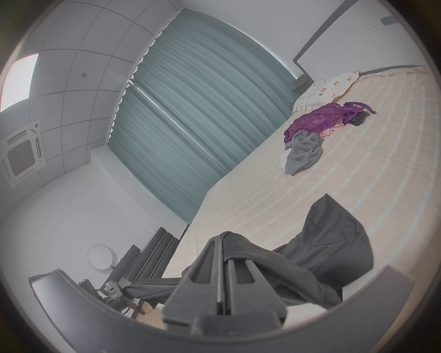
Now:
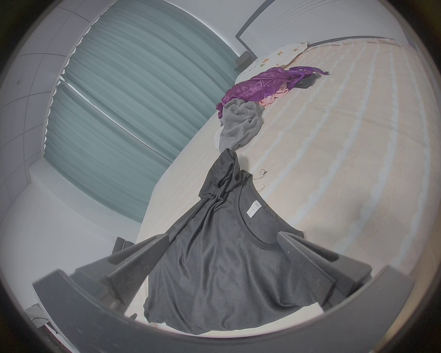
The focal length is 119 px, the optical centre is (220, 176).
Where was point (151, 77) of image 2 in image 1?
[217, 95]
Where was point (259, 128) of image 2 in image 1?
[319, 157]
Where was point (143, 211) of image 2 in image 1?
[190, 210]
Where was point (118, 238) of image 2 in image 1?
[161, 228]
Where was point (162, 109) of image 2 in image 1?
[225, 124]
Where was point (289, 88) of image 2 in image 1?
[344, 123]
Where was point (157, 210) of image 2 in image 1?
[215, 211]
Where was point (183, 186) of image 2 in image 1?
[246, 194]
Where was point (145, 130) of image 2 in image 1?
[208, 141]
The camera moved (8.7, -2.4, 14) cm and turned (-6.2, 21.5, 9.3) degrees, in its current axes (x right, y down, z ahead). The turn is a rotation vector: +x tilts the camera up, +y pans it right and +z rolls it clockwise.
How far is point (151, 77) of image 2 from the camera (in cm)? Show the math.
In image 1: (217, 95)
Lens distortion: too large to triangulate
Estimated depth: about 103.1 cm
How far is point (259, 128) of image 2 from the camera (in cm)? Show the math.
In image 1: (319, 157)
Lens distortion: too large to triangulate
Estimated depth: about 35.8 cm
